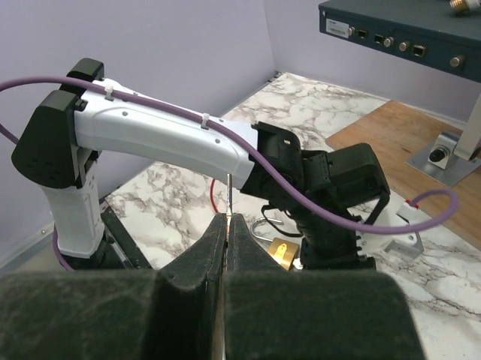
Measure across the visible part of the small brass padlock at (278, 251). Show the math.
True size ~ 5.1 cm
Edges: (269, 247), (294, 258)
Apparent size = sqrt((294 - 269)**2 + (258 - 247)**2) = 27 px
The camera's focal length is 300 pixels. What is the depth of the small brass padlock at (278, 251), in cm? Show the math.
Depth = focal length * true size / apparent size = 300 * 5.1 / 27 = 56.7 cm
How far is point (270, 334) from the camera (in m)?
0.03
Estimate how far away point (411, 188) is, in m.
0.57
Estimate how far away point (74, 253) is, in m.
0.48
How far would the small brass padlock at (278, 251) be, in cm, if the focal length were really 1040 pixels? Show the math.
Depth = focal length * true size / apparent size = 1040 * 5.1 / 27 = 196.4 cm
